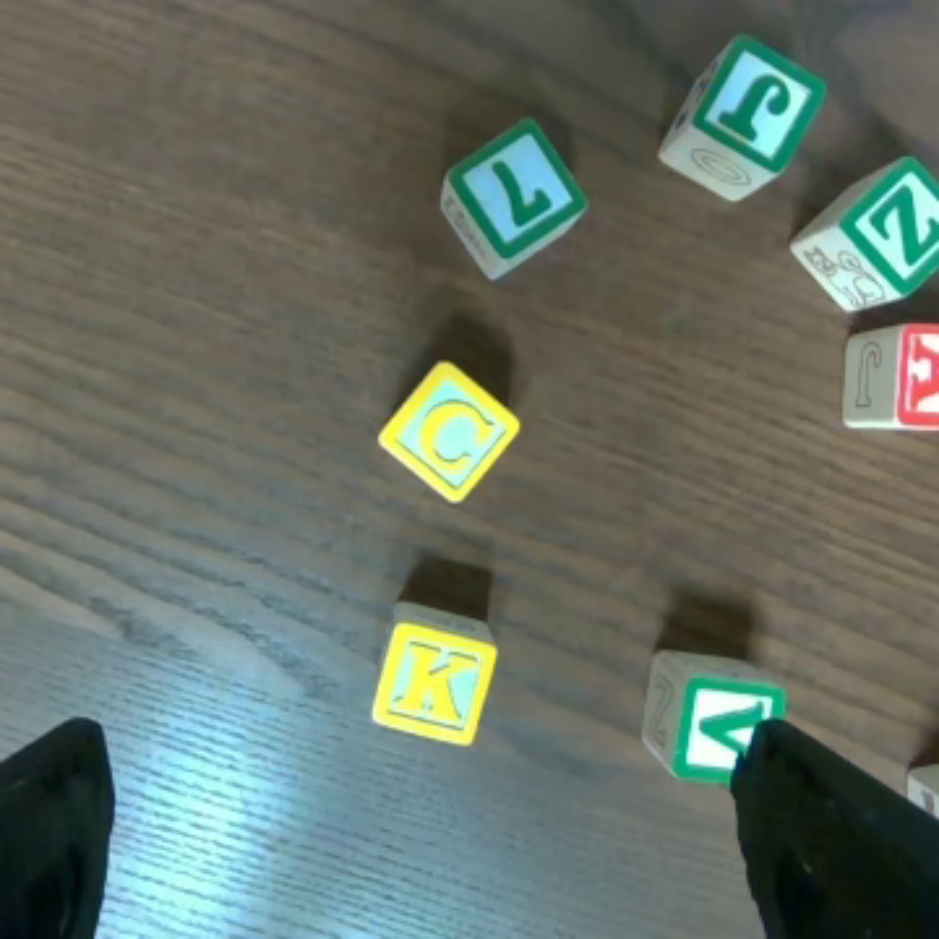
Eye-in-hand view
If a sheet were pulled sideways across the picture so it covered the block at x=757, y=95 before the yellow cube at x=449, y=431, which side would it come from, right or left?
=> Right
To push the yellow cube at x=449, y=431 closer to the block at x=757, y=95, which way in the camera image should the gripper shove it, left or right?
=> Right
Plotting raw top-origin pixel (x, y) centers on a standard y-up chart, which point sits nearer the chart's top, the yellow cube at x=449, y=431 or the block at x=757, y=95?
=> The yellow cube
